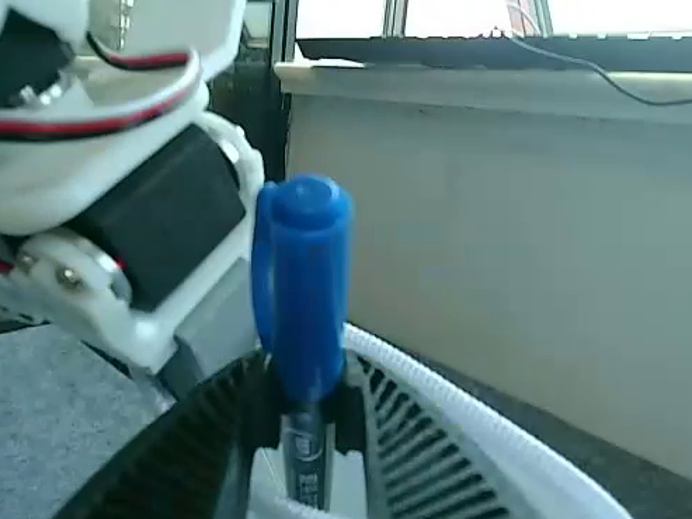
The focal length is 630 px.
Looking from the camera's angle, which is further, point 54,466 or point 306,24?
point 306,24

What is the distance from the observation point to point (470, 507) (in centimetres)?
8.7

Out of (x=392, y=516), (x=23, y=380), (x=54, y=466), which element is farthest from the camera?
(x=23, y=380)

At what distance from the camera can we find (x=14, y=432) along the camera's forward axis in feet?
1.394

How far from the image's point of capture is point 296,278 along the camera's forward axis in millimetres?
107

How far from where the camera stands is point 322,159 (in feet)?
2.274

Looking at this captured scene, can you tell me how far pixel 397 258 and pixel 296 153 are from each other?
0.626 ft

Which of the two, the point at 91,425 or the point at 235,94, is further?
the point at 235,94

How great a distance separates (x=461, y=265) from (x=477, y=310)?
42 millimetres

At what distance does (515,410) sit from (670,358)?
0.419ft

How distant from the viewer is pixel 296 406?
124 millimetres

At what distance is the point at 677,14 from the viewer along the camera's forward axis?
2.190 feet

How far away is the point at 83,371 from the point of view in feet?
1.703

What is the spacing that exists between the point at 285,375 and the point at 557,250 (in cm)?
41.3

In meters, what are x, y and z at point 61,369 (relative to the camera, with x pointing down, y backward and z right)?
(0.089, -0.518, -0.231)

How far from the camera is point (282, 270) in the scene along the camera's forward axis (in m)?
0.107

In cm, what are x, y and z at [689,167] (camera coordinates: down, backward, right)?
(-6.0, -41.5, 22.5)

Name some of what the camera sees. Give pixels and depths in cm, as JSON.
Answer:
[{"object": "blue pen", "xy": [299, 278], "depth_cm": 10.7}]
